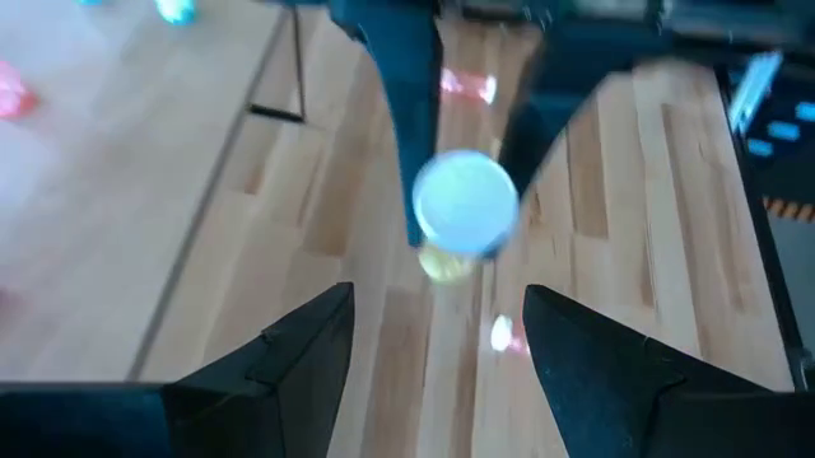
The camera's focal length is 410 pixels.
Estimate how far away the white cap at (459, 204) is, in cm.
10.6
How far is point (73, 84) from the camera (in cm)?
23.7
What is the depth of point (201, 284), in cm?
34.6
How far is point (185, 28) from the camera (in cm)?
26.6
